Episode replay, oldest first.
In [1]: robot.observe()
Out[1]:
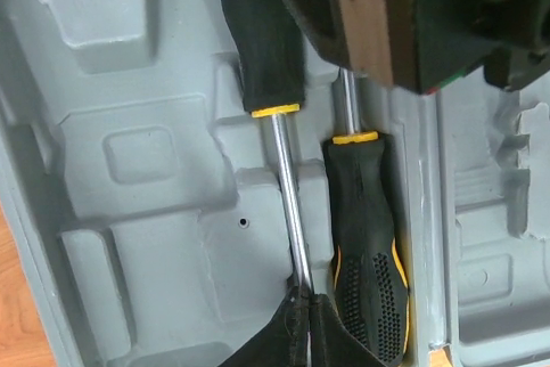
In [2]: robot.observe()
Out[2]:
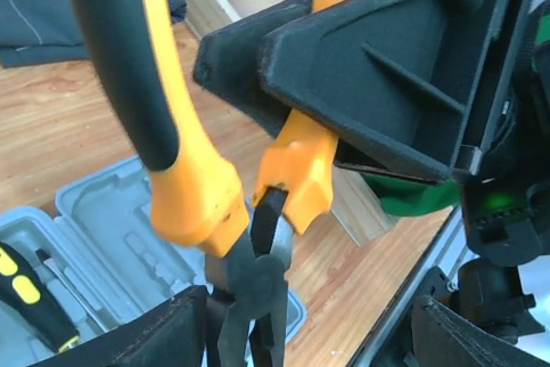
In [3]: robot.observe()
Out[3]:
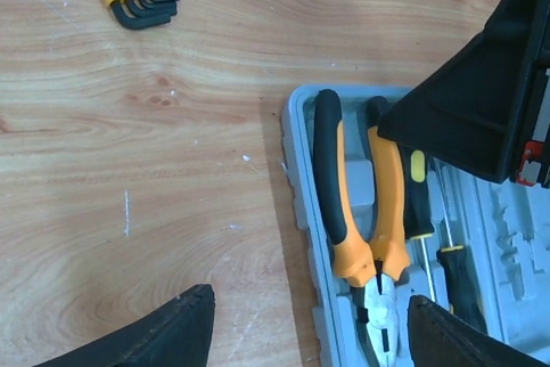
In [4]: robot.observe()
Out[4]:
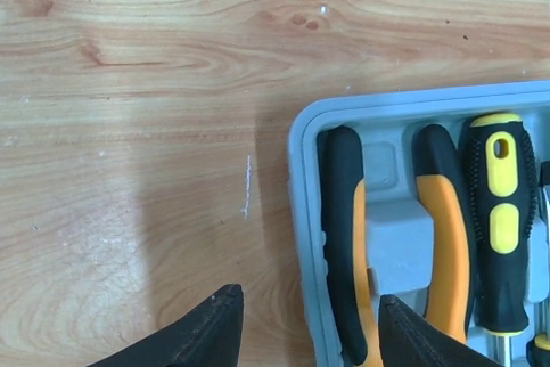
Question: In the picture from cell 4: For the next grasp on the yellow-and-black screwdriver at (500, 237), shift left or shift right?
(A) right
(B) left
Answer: (A)

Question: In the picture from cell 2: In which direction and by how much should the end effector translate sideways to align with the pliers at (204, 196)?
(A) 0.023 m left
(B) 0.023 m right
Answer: (A)

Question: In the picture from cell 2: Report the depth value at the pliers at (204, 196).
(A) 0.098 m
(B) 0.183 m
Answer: (A)

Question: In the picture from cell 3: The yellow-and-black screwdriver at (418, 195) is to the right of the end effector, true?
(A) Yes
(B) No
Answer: (A)

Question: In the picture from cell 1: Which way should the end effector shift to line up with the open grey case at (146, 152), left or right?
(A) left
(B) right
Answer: (A)

